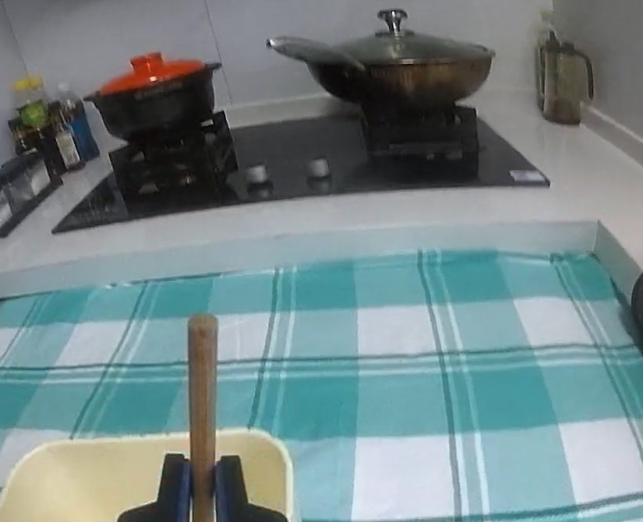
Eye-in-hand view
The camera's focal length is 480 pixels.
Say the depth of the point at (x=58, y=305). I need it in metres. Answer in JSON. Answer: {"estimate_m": 0.570}
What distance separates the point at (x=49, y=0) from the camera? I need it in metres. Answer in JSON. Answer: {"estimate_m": 0.876}
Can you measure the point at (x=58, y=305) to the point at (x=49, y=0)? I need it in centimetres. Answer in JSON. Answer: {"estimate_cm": 79.9}
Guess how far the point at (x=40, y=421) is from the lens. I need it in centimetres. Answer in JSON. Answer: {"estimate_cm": 39.8}
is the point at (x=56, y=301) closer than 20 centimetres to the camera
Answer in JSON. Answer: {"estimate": false}
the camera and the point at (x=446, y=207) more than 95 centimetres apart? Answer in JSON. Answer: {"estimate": false}
